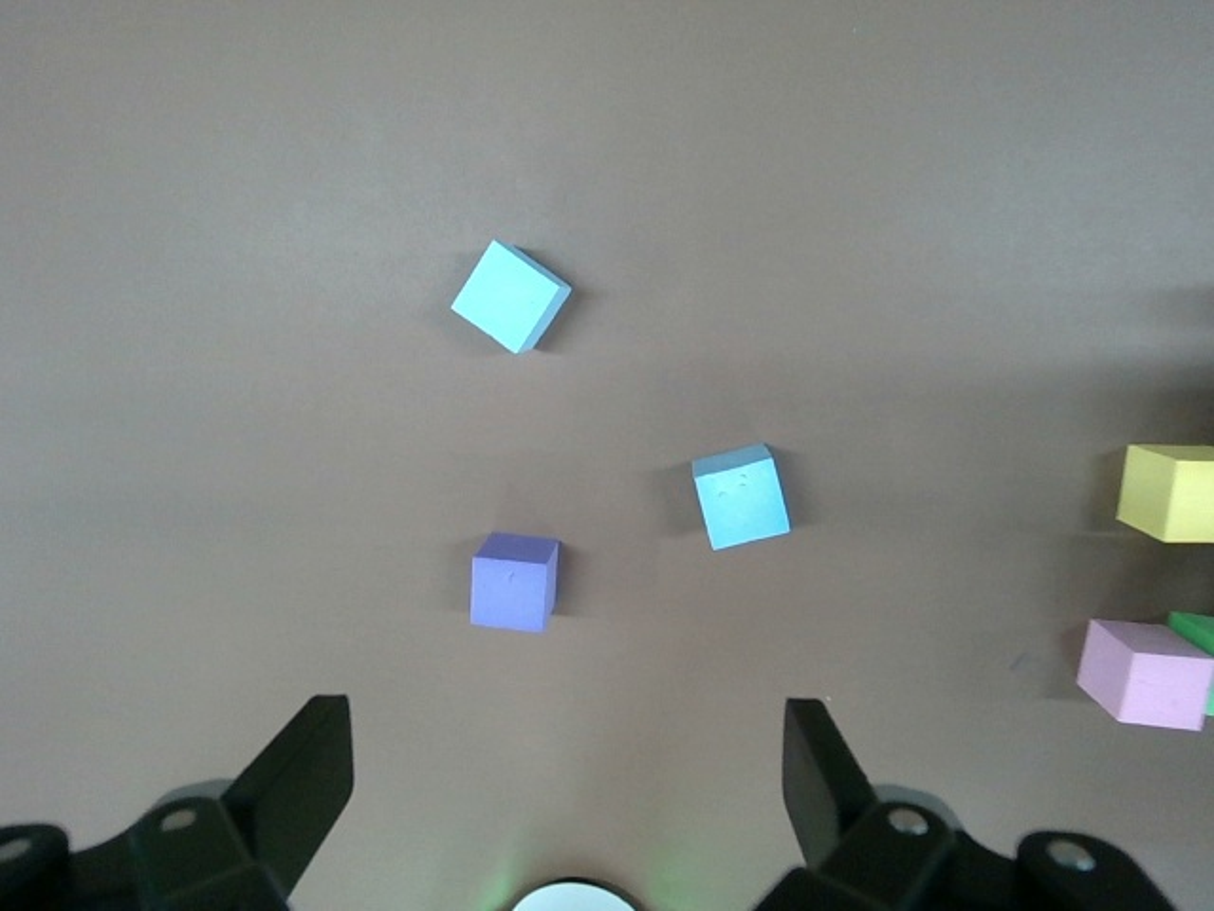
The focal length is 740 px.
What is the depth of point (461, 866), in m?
0.722
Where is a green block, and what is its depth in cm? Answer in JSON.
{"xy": [1182, 625], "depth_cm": 59.1}
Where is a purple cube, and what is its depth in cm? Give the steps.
Position in the image: (1148, 678)
Opposite edges: (1140, 724), (1151, 624)
Apparent size = √((1151 − 1140)² + (724 − 624)²) = 101 px
Actual size ≈ 8.1 cm
Distance = focal length × actual size / apparent size = 740 × 8.1 / 101 = 59.3 cm
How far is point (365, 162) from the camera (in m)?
0.582
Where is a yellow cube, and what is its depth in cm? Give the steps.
Position in the image: (1165, 503)
Opposite edges: (1165, 446), (1165, 541)
Apparent size = 541 − 446 = 95 px
Actual size ≈ 7.1 cm
Distance = focal length × actual size / apparent size = 740 × 7.1 / 95 = 55.3 cm
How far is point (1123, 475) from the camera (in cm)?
58.3
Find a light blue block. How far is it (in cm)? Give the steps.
Position in the image: (513, 298)
Opposite edges: (487, 333), (534, 262)
Apparent size = √((534 − 487)² + (333 − 262)²) = 85 px
Actual size ≈ 6.2 cm
Distance = focal length × actual size / apparent size = 740 × 6.2 / 85 = 54.0 cm
